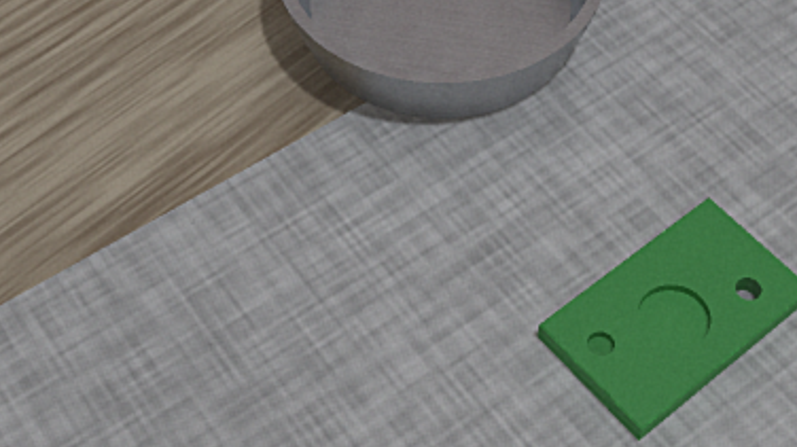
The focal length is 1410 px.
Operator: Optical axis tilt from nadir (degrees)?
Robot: 33
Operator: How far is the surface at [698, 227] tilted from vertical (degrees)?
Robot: 90
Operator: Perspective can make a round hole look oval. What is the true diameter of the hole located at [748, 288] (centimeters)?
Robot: 0.8
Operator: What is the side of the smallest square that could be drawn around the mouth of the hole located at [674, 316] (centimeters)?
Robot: 2.3
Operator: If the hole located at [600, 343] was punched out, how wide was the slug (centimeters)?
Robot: 0.9
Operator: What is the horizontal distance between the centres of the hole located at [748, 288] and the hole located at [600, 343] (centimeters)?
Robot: 5.3
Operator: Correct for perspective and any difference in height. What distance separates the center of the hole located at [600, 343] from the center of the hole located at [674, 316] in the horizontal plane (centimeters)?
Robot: 2.6
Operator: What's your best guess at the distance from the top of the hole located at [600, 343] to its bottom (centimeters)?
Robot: 0.3
